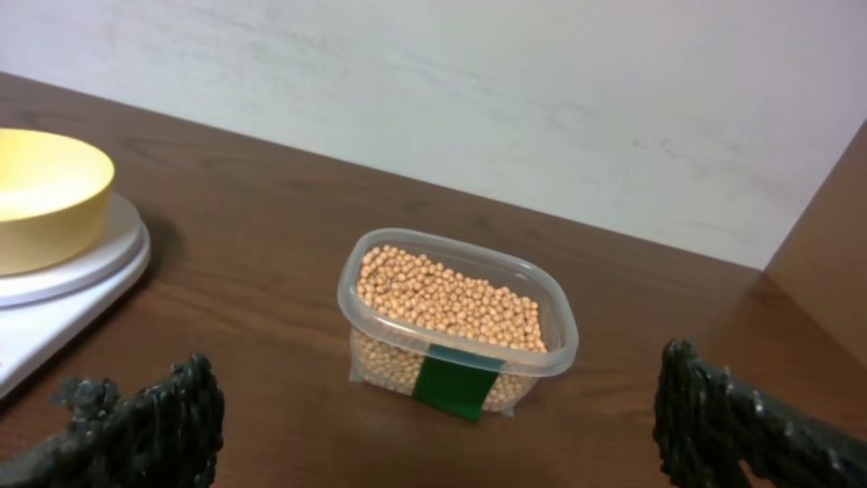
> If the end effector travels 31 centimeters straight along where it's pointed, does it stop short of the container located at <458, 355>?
no
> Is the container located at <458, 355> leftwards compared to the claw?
no
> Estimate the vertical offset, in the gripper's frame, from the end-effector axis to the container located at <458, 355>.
down: 9.4 centimeters
